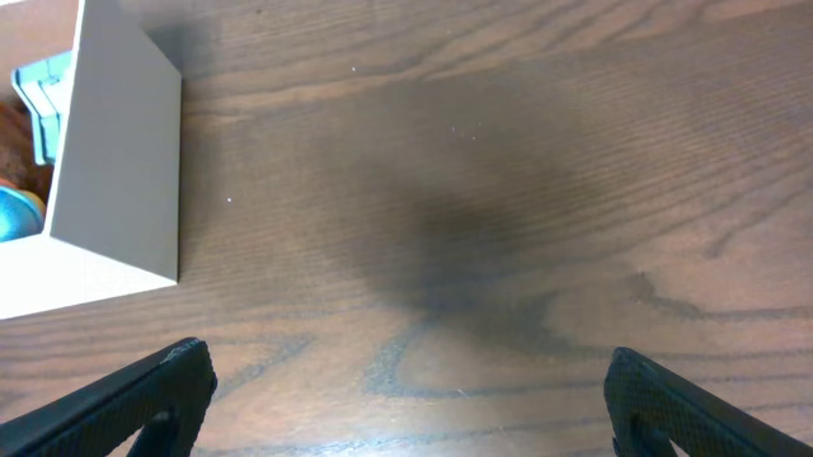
Relative to the jaws, the side-to-side position of the brown plush @ [29, 175] is 25.1 cm to the left.
In this image, the depth of the brown plush @ [29, 175] is roughly 27.4 cm.
